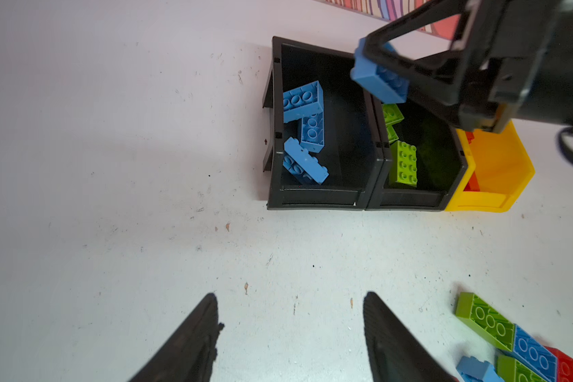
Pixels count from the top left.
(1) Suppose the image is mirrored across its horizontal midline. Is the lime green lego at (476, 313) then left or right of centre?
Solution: Right.
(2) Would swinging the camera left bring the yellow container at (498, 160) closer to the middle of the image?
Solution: No.
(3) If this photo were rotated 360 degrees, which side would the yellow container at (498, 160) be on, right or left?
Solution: Right.
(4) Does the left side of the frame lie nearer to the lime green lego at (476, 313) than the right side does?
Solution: No.
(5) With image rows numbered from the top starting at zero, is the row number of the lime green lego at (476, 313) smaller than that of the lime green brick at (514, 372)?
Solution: Yes.
